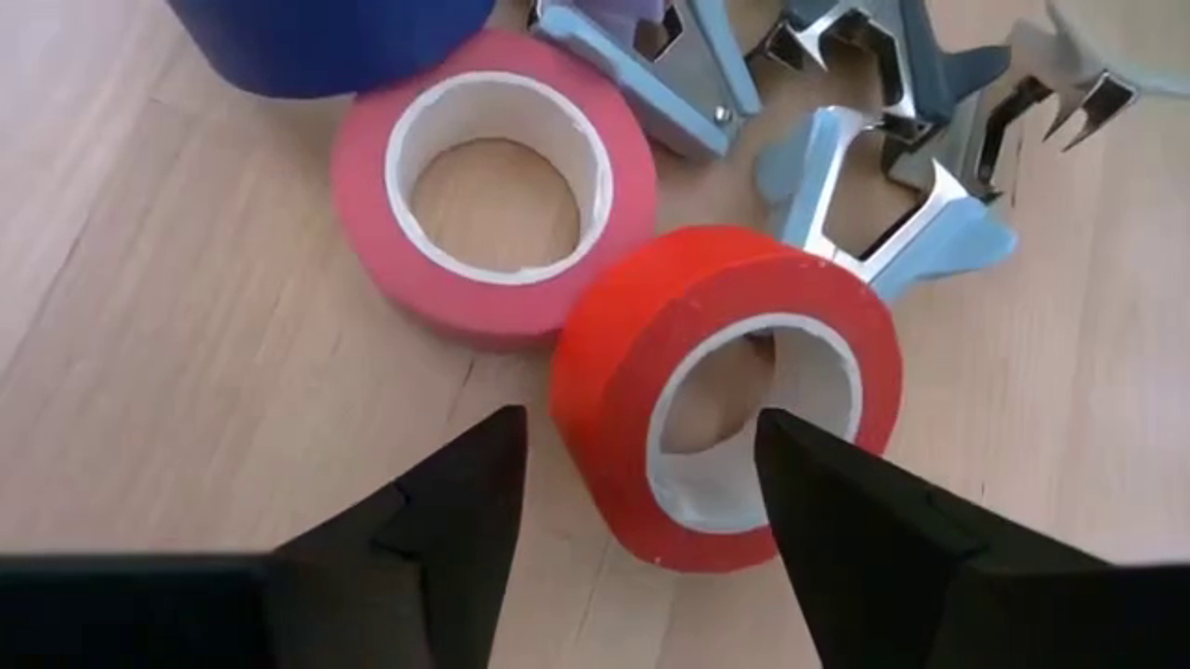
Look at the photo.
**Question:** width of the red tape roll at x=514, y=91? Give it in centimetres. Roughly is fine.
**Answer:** 6

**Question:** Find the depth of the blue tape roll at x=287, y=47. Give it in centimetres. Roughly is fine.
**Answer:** 10

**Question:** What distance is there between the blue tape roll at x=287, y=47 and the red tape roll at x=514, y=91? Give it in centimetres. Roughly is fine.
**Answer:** 4

